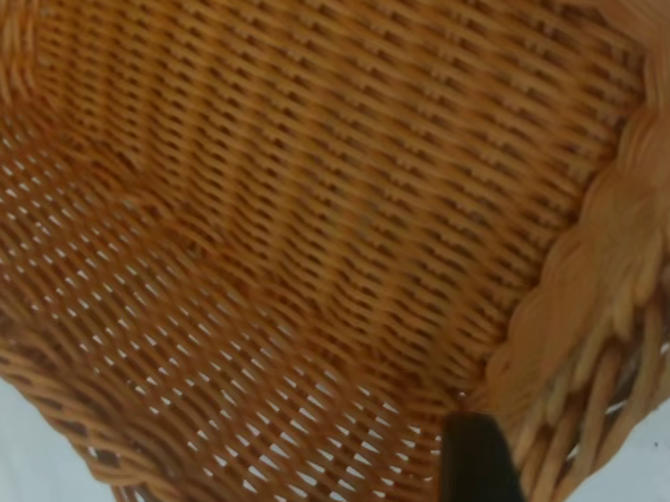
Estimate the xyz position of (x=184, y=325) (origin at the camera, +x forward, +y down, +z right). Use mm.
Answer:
(270, 25, -51)

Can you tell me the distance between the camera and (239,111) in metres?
0.272

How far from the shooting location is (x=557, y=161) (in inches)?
8.67

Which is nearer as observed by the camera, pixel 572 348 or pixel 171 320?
pixel 572 348

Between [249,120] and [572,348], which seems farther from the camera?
[249,120]

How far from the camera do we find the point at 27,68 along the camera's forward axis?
1.060ft

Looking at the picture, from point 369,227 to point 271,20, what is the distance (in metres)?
0.072

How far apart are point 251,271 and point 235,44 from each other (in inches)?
3.11

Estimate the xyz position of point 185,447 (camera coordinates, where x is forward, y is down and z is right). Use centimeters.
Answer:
(23.2, 5.7, -4.3)

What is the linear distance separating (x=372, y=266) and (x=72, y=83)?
0.480 ft

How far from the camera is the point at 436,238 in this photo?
0.245m

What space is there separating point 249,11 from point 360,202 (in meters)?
0.071

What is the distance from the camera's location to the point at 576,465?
14.5 cm

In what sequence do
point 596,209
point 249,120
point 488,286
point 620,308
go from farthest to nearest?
point 249,120 → point 488,286 → point 596,209 → point 620,308

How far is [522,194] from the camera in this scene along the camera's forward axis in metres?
0.226

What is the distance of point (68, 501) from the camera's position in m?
0.391

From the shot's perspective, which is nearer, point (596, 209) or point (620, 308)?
point (620, 308)

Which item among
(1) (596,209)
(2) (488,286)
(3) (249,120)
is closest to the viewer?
(1) (596,209)

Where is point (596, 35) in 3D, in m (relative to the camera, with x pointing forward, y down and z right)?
(0.205, -0.054, 0.065)

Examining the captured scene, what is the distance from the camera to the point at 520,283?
0.234m

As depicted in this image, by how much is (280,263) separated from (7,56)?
0.142 m

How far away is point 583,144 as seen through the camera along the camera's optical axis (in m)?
0.214

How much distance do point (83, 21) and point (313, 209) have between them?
0.390 feet
